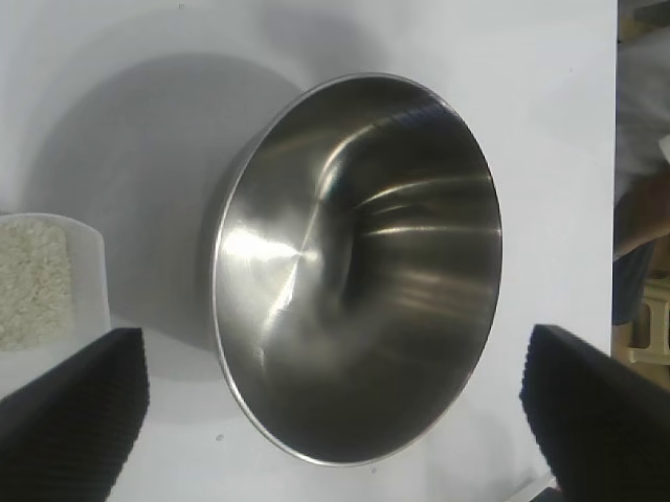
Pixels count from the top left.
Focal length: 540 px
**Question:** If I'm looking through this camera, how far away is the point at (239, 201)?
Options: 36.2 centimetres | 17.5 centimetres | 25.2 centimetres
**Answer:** 36.2 centimetres

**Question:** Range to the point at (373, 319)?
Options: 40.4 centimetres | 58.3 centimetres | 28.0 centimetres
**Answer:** 40.4 centimetres

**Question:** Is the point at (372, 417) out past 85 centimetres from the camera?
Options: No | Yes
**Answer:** No

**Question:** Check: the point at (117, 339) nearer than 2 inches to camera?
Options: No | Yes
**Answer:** No

